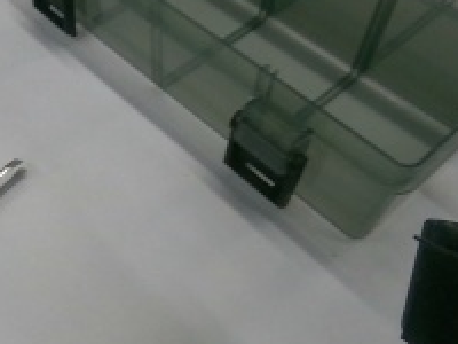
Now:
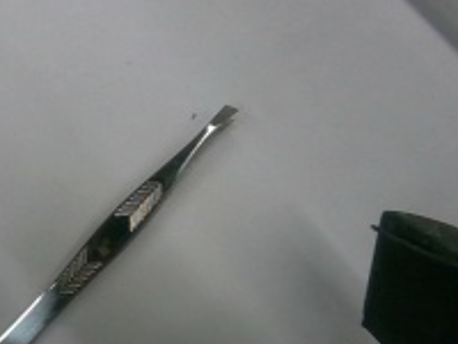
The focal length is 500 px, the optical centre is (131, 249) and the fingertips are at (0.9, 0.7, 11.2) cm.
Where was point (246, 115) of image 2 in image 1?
[33, 168]
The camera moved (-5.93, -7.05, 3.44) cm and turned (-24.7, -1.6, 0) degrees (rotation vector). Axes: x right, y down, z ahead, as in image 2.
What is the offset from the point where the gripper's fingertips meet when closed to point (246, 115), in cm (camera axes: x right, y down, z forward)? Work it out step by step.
Match in image 1: (33, 168)
Lens distortion: small
Without the rotation = (33, 168) rotated by (24.7, 1.6, 0) degrees = (31, -86)
Disparity in x = 31 - 246 = -215 px
Pixels from centre = 31 - 131 = -100 px
Depth = (focal length * move right - pixels from centre * move ahead) / disparity = (500 * (-5.93) - (-100) * 3.44) / (-215) = (-2965 - (-344)) / (-215) = -2621 / (-215) = 12.2 cm
Right of the camera = (x - centre x) * depth / focal length = (246 - 131) * 12.2 / 500 = 2.8 cm
Down from the camera = (y - centre y) * depth / focal length = (115 - 249) * 12.2 / 500 = -3.3 cm
Offset = (right, down, depth) - fingertips = (2.8, -3.3, 12.2) - (0.9, 0.7, 11.2) = (1.9, -4.0, 1.0) cm
Between the fingers? no
